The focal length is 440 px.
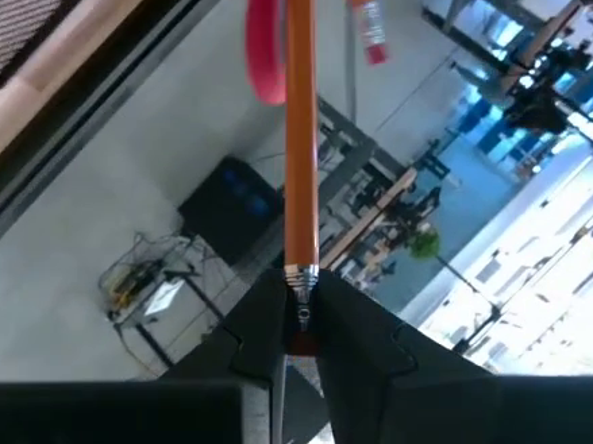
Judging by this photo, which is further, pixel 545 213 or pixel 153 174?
pixel 545 213

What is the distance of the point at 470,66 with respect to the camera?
144.79 inches

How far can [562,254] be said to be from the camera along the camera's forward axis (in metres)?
4.021

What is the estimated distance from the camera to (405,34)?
3.144 m

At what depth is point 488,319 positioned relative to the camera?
12.814 feet

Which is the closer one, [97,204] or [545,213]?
[97,204]

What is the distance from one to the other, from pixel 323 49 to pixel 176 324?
255.3 centimetres

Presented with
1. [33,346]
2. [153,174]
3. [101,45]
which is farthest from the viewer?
[33,346]

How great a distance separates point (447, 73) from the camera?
3787 mm

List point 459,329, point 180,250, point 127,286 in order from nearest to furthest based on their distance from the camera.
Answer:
point 127,286, point 180,250, point 459,329

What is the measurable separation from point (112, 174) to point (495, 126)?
131.36 inches

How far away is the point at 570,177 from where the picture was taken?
4.104 metres

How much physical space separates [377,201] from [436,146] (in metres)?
1.499

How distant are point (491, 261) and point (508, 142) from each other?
1.072m

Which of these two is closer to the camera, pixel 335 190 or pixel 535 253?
pixel 335 190

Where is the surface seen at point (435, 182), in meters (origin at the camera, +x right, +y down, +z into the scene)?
(1.229, -0.350, 3.997)

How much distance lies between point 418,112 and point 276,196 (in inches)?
76.54

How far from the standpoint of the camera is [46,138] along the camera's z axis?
9.87 inches

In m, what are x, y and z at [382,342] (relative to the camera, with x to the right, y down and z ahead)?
(0.013, 0.019, 0.069)

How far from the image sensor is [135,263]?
2.679 meters

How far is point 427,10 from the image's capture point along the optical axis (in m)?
3.172

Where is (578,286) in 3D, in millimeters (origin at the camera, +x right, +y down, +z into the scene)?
(2440, 562, 3970)

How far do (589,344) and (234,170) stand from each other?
3383mm
